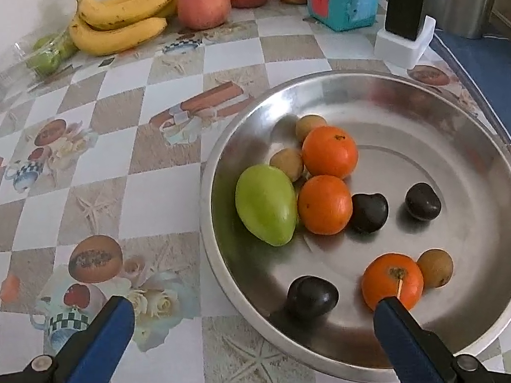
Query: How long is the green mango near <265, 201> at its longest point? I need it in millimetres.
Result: Approximately 53 millimetres
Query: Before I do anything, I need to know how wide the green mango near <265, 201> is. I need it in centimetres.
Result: Approximately 3.7 centimetres
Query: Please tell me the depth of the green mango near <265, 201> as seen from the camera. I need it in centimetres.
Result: Approximately 18.0 centimetres
